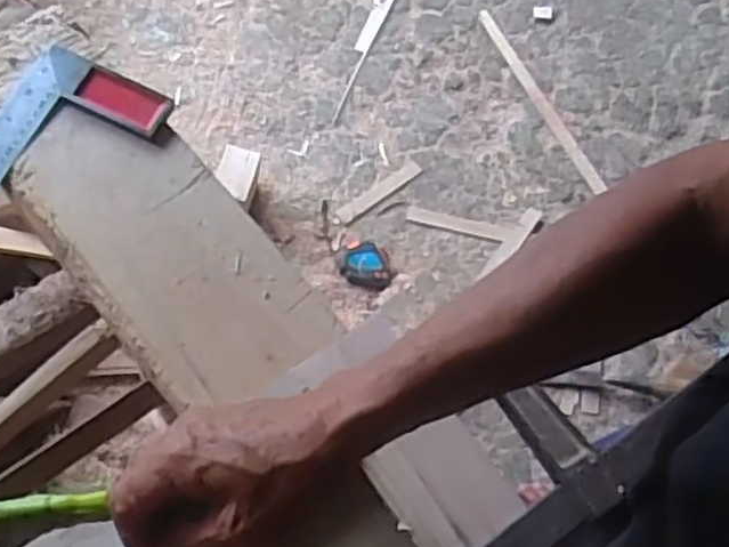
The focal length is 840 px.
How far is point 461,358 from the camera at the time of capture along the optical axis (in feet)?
1.39

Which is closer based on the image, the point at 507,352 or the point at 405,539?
the point at 507,352

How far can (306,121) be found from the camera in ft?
4.99

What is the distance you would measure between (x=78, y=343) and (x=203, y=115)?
0.73m

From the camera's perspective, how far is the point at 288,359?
64.6cm

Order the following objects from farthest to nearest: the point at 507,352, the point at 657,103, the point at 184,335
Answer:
the point at 657,103, the point at 184,335, the point at 507,352

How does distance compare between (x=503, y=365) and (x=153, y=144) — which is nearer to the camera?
(x=503, y=365)

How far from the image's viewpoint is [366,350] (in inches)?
22.68

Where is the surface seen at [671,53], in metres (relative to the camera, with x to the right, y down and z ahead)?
(0.608, -0.437, 1.653)

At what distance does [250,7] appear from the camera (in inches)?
63.07

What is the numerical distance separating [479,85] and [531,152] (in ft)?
0.55

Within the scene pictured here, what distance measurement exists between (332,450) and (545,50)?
53.66 inches

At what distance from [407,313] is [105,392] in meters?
0.48

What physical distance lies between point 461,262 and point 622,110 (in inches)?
17.94

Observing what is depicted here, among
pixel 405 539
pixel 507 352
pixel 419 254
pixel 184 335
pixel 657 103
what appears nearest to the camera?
pixel 507 352

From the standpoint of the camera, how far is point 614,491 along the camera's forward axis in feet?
1.77

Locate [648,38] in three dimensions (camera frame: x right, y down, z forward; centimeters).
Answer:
(56.6, -46.8, 166.0)

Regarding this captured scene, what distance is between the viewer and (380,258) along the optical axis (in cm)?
140.4

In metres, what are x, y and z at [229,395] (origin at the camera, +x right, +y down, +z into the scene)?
(-0.101, 0.092, 0.631)

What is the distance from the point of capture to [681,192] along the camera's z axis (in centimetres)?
41.0

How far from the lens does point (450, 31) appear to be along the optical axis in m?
1.62

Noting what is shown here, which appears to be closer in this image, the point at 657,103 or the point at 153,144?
the point at 153,144

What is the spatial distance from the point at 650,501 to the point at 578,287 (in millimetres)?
150
